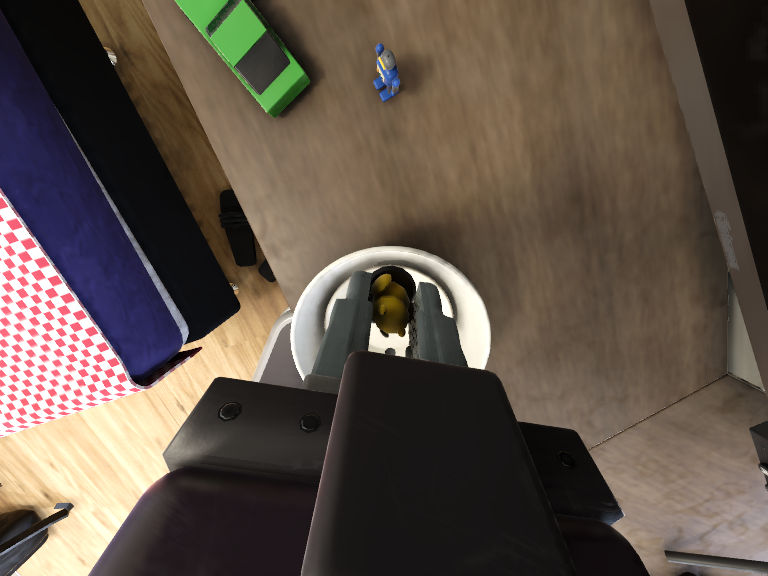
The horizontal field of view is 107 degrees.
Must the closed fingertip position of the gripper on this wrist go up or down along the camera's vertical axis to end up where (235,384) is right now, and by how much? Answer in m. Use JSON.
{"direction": "down", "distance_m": 0.018}

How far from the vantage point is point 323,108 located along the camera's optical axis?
226 millimetres

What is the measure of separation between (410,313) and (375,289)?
0.023 m

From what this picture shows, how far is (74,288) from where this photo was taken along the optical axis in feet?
1.627

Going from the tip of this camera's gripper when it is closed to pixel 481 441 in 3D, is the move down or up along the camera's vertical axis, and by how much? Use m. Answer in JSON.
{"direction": "down", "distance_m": 0.018}

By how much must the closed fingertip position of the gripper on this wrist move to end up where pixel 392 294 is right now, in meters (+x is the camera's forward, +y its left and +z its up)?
(-0.014, 0.000, 0.002)

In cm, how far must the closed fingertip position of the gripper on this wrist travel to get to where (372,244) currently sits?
11.0

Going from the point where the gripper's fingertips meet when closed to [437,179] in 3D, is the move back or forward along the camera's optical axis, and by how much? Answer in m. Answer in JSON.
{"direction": "forward", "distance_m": 0.083}

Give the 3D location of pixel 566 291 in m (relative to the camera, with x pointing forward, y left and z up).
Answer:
(0.270, -0.175, -0.003)

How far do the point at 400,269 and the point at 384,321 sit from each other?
4.6 cm

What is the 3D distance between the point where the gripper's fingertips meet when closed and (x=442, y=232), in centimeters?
12.1

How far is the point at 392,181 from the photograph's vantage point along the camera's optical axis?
0.242 m

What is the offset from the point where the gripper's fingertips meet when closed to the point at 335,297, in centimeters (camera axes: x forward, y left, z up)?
(6.9, 4.3, -0.2)

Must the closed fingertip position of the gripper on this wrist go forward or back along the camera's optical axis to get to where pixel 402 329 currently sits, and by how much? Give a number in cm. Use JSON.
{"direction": "back", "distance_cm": 2.8}

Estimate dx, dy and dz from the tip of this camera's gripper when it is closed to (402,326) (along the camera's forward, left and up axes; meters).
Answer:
(-0.025, -0.005, -0.013)

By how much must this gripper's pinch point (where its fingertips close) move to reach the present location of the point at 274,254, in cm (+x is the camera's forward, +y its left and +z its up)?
(10.2, 10.5, 3.6)

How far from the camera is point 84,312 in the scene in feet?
1.615

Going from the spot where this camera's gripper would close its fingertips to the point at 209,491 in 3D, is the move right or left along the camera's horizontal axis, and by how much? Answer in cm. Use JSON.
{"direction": "left", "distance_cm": 3.4}

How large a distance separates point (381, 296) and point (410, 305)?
1.02 inches

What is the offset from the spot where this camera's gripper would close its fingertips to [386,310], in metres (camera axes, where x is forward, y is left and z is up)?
(-0.031, 0.003, -0.005)
